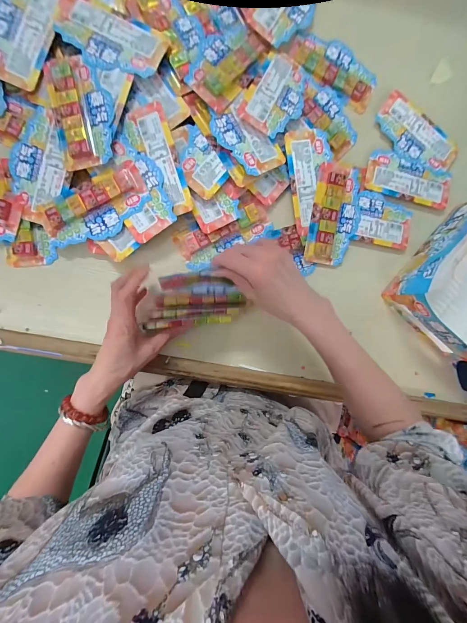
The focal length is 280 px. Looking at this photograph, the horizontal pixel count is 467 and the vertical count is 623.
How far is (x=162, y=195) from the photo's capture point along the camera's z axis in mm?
383

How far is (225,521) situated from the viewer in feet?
0.561

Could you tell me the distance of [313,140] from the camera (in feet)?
1.371

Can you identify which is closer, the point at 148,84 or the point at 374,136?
the point at 148,84

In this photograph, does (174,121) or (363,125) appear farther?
(363,125)

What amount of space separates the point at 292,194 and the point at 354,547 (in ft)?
1.331

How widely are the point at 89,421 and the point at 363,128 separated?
575mm

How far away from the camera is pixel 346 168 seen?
430 millimetres

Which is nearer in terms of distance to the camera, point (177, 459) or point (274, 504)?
point (274, 504)

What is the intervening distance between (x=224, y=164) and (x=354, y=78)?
0.829 feet

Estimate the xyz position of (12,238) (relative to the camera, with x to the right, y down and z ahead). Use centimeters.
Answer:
(-29.4, -9.7, 37.8)

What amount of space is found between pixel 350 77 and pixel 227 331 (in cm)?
43.5

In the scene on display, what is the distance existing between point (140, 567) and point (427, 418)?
566 mm

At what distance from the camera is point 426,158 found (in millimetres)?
458

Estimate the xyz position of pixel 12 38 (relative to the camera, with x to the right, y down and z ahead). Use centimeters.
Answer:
(-28.2, -34.8, 36.3)

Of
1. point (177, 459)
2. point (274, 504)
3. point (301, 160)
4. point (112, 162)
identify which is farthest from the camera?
point (301, 160)

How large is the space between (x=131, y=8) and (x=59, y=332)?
0.448 metres

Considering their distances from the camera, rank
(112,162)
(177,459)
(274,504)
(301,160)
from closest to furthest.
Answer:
1. (274,504)
2. (177,459)
3. (112,162)
4. (301,160)

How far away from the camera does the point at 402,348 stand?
0.488 metres

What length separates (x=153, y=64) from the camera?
0.371 m

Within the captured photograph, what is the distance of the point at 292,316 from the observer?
32.7 cm

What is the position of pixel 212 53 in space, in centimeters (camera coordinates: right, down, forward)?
(-2.9, -35.5, 39.2)

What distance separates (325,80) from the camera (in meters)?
0.437
